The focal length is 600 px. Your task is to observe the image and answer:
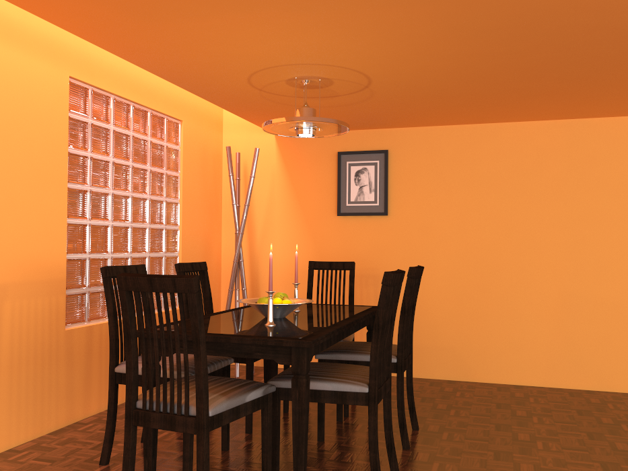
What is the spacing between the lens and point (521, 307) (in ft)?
12.7

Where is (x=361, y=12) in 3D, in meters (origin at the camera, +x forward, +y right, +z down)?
(2.11, 0.17, -0.79)

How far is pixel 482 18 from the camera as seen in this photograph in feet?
7.04

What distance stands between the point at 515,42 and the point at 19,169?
2.18 meters

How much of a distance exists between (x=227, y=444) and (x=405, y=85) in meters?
1.93

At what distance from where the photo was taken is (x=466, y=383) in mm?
3903

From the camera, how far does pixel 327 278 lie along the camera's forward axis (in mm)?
3556

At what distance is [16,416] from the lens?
2.63 meters

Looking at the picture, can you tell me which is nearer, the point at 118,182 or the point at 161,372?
the point at 161,372

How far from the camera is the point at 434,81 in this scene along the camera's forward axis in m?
2.96

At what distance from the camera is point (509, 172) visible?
3.90 m

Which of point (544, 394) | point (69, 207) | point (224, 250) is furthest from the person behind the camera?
point (224, 250)

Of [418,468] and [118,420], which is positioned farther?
[118,420]

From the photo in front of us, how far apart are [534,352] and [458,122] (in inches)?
61.9

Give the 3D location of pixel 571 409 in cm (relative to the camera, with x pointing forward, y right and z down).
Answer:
(328, 142, 96)

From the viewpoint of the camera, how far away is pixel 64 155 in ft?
9.55

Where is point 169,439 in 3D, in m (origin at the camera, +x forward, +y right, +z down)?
(2.73, -0.66, 0.93)

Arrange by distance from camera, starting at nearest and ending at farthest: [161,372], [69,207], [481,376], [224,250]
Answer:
[161,372], [69,207], [481,376], [224,250]

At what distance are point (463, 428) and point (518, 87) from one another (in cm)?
174

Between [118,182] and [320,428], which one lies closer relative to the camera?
[320,428]

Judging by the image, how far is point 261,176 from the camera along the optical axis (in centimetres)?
443

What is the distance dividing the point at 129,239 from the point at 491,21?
2271 mm

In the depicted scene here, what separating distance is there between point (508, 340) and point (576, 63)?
1900mm
